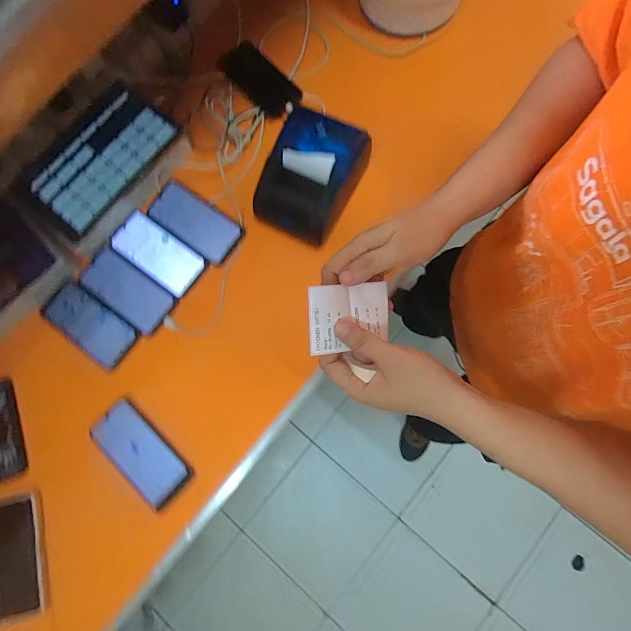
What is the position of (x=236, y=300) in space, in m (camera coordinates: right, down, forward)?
(-0.134, -0.026, 0.615)

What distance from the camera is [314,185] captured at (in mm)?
549

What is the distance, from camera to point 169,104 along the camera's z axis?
2.140 feet

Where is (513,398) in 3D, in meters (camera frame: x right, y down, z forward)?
(0.230, 0.096, 0.420)

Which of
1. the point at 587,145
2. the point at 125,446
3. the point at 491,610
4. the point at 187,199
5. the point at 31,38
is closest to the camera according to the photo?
the point at 587,145

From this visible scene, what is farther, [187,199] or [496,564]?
[496,564]

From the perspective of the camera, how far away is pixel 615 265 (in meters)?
0.242

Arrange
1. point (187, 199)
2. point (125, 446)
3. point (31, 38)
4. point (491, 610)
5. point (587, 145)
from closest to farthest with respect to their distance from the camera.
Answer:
point (587, 145) < point (31, 38) < point (125, 446) < point (187, 199) < point (491, 610)

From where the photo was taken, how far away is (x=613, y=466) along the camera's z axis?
27.5cm

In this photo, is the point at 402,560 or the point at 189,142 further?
the point at 402,560

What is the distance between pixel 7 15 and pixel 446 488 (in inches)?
63.57

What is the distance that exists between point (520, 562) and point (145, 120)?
177.3cm

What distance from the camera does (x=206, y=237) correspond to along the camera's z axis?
60.7cm

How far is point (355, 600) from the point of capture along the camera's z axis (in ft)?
4.299

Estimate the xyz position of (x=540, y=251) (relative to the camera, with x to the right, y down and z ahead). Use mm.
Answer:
(196, -56, 316)

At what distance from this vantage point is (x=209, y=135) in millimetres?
674

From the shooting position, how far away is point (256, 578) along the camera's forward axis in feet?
4.387

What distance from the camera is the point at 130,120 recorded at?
62.5 cm

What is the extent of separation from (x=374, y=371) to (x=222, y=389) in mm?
350

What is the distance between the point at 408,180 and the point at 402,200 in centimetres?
5.1

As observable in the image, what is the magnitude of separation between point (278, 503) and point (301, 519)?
0.108 m

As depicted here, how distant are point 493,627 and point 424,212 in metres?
1.611

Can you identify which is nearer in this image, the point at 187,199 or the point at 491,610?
the point at 187,199
